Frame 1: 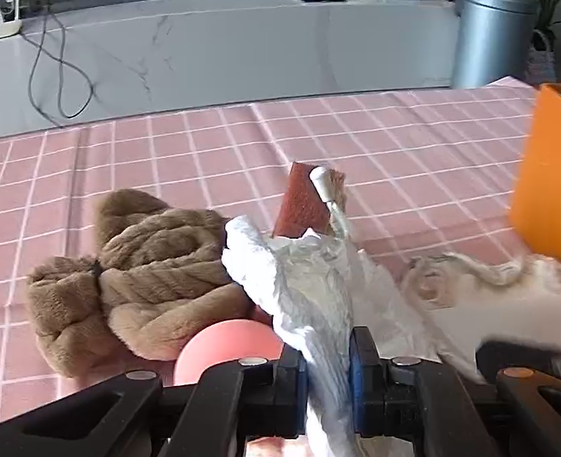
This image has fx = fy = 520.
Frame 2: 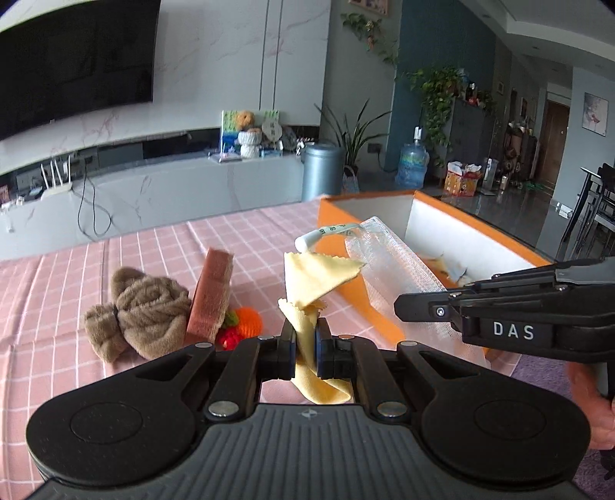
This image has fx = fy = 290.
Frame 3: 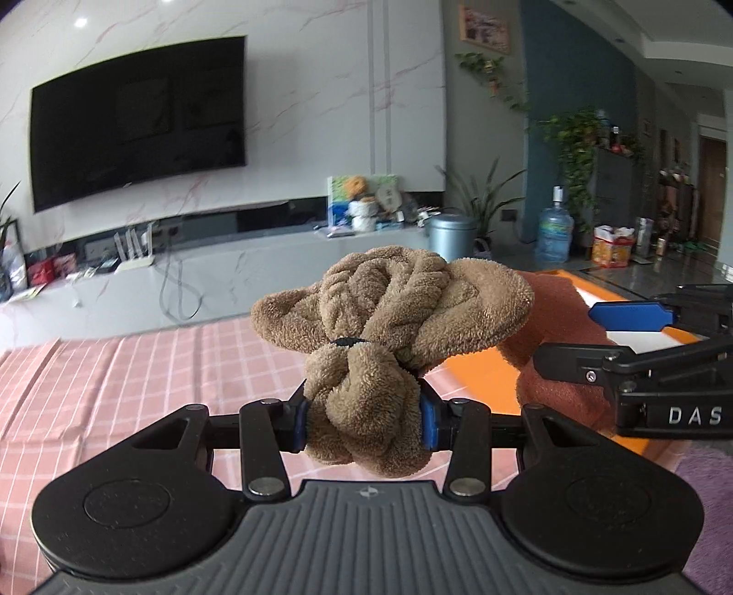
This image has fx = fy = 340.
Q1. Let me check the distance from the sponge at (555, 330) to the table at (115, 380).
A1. They're about 55.4 cm apart.

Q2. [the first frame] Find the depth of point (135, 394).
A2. Looks like 8.5 cm.

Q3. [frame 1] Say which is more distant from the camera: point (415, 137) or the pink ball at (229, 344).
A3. Point (415, 137) is the farther one.

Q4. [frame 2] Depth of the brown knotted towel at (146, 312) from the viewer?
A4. Estimated at 25.9 cm.

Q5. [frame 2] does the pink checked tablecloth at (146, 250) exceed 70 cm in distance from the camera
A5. no

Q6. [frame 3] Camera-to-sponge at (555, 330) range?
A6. The camera is 17.1 cm from the sponge at (555, 330).

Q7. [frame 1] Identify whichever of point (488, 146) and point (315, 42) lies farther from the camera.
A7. Point (315, 42), by depth.

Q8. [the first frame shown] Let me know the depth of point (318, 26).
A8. Looks like 146.7 cm.

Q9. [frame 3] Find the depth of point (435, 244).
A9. Approximately 166.3 cm.

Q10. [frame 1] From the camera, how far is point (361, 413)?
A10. Maybe 9.6 cm.

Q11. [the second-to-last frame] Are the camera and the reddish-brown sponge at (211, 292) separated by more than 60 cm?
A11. no

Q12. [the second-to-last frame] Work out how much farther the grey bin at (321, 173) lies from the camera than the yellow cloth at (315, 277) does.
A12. About 147.1 cm further away.

